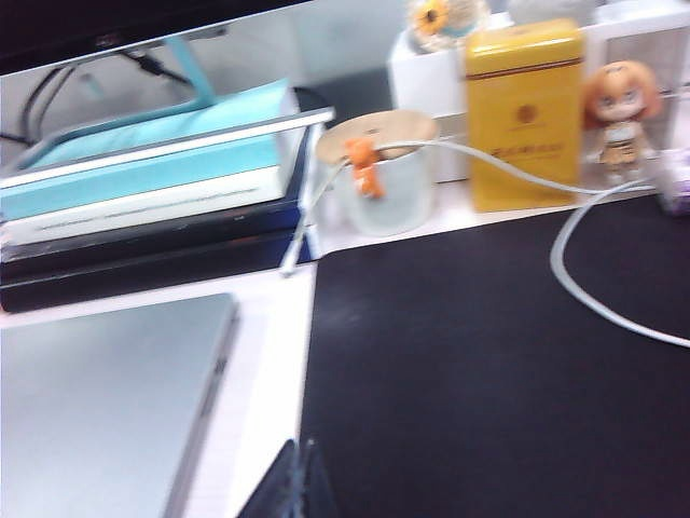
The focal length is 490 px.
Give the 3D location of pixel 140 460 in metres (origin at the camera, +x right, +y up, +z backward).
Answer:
(-0.110, -0.106, -0.258)

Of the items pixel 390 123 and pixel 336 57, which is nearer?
pixel 390 123

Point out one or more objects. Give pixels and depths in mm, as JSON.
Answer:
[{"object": "white cup", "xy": [382, 172], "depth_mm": 377}, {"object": "black mat", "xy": [485, 356], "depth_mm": 286}]

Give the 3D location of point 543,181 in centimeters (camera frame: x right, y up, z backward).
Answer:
(15.5, 6.1, -39.5)

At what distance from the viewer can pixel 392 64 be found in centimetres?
43.3

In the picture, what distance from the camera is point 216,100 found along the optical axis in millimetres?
530

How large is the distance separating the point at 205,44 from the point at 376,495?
0.552 m

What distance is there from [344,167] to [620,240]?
0.208 m

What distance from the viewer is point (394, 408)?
0.269 meters

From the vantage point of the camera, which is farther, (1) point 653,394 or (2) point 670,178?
(2) point 670,178

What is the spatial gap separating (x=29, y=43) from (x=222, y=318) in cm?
29.7

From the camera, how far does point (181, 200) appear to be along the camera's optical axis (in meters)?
0.423

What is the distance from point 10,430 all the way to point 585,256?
0.385m

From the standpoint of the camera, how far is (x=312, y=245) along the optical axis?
0.410 meters

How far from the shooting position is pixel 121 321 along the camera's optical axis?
36.3 cm

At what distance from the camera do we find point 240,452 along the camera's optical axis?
0.267 metres

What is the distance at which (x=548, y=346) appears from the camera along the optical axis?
0.283 m

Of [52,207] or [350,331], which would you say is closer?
[350,331]
